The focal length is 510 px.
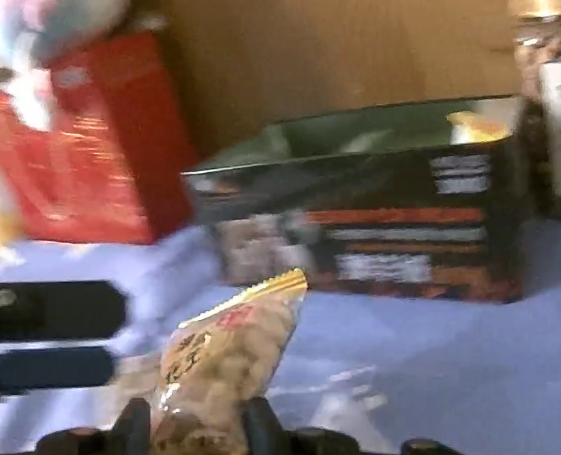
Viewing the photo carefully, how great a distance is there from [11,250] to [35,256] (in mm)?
71

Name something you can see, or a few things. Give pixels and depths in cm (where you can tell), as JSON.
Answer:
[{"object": "peanut packet", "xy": [233, 357]}, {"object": "box", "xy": [373, 214], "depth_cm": 26.5}]

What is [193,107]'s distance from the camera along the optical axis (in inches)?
21.04

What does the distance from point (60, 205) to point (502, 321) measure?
449mm

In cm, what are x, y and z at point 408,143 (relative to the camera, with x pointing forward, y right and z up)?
(36.5, 9.5, 6.3)

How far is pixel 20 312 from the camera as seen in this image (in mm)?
127

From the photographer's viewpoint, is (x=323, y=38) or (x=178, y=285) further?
(x=323, y=38)

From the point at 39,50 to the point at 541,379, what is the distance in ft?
1.480

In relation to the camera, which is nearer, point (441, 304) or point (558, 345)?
point (558, 345)

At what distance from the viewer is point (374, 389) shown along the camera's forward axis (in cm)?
21.1

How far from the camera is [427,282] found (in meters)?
0.264

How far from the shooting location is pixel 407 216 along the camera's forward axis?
0.255 meters

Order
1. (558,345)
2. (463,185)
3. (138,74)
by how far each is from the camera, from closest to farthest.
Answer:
(558,345) < (463,185) < (138,74)

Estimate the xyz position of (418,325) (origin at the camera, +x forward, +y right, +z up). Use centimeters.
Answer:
(24.7, 7.1, -4.8)

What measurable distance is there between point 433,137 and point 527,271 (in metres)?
0.127

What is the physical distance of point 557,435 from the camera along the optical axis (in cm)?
15.8

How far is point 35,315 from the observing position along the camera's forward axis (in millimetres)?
130

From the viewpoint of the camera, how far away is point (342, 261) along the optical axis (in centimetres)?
28.8
